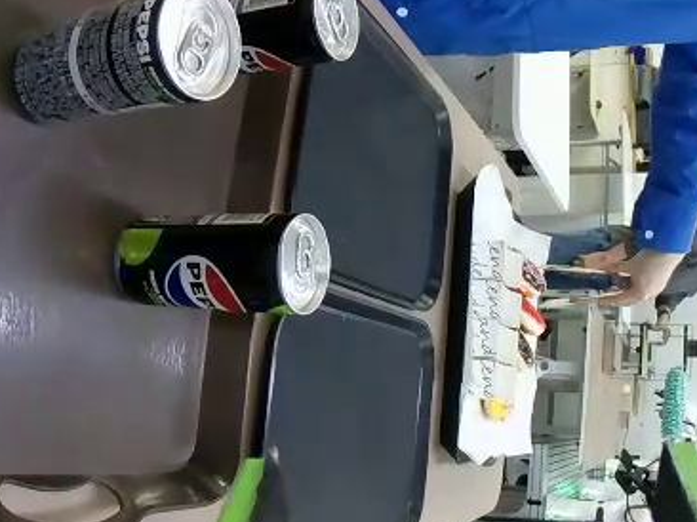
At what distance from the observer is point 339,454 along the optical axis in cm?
63.5

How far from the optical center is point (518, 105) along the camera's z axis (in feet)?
4.58

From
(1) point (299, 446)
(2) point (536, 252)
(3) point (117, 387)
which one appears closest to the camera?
(3) point (117, 387)

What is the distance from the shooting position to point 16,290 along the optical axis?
0.33 m

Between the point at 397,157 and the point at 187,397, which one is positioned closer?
the point at 187,397

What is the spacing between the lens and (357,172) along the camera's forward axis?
26.01 inches

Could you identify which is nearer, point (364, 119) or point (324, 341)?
point (324, 341)

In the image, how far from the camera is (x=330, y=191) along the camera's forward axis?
0.62 m

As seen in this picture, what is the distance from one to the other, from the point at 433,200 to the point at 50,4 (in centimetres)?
56.1

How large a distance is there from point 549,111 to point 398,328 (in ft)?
3.68

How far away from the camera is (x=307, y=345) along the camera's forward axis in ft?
1.92

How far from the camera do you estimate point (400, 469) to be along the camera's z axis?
0.75 meters

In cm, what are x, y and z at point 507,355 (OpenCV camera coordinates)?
(22.8, 13.8, 97.8)

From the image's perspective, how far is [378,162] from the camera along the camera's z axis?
0.70m

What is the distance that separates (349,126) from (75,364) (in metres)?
0.37

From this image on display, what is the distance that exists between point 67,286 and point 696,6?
0.70 metres

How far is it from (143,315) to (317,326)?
213 mm

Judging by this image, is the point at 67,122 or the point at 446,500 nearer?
the point at 67,122

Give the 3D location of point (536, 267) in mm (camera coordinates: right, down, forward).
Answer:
(307, 12, 1108)

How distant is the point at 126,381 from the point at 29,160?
0.14 m

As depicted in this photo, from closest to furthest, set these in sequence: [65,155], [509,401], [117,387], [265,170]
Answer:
[65,155], [117,387], [265,170], [509,401]

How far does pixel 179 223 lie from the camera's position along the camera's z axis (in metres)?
0.37

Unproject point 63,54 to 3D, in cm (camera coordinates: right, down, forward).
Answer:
(-13.1, -9.1, 28.6)
